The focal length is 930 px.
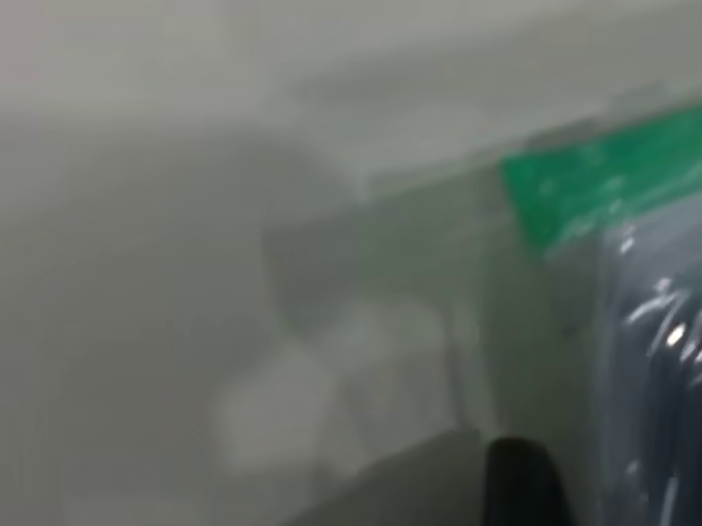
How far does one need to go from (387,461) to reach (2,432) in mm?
48

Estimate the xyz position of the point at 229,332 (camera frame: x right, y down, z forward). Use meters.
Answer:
(-0.015, 0.009, 0.113)

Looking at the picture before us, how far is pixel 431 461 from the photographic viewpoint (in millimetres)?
125

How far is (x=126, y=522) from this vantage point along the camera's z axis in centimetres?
10.7

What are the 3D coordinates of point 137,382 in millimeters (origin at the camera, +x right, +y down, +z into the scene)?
(-25, 14, 108)

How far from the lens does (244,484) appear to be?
0.113 meters

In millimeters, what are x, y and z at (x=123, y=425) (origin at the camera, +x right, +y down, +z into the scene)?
(-26, 19, 107)

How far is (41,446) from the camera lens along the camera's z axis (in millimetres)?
105

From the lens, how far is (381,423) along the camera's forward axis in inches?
4.78

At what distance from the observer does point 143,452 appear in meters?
0.108

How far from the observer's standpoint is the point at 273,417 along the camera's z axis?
0.115 m

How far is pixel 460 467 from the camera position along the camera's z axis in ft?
0.417

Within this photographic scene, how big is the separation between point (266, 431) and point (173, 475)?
0.012 metres

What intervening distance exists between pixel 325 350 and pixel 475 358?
2.3cm

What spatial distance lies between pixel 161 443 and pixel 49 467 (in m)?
0.012

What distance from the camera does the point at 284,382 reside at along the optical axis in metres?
0.116

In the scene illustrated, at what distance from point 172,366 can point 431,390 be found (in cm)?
3.6
